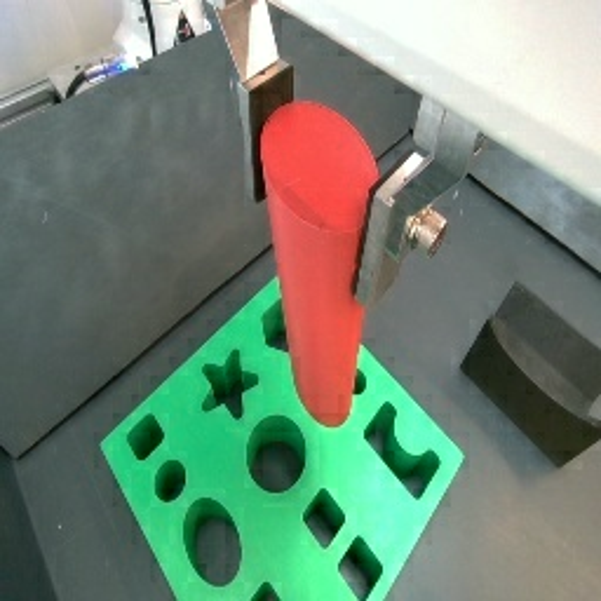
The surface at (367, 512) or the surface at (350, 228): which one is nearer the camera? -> the surface at (350, 228)
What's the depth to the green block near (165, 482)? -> about 323 mm
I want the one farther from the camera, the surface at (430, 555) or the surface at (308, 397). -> the surface at (430, 555)
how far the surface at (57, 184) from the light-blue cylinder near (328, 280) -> I don't see any light-blue cylinder in this image.
